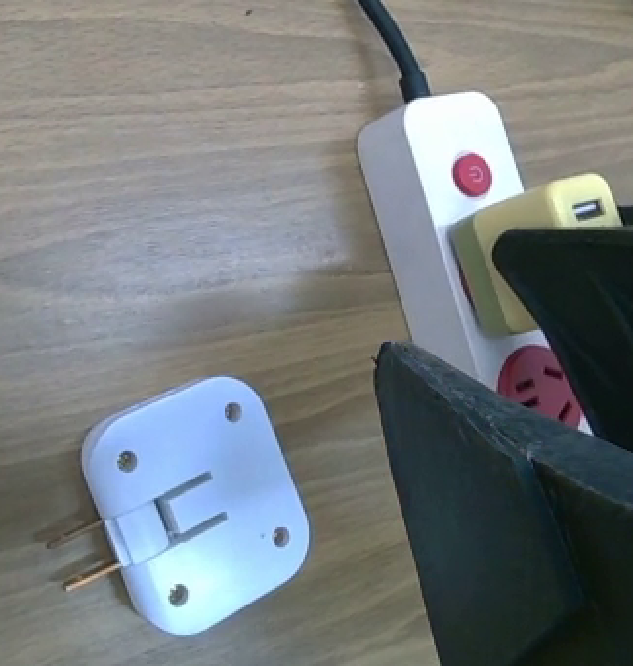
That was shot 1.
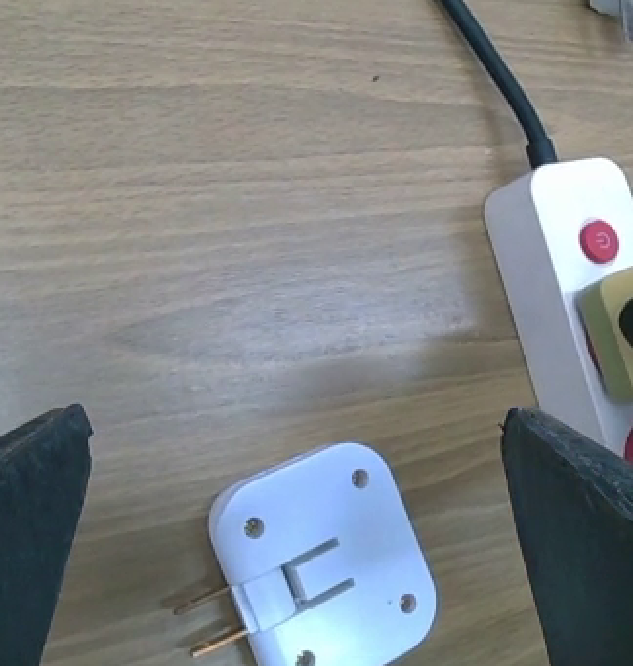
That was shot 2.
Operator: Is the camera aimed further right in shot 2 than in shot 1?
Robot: No.
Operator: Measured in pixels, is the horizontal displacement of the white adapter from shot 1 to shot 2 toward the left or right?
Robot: Right.
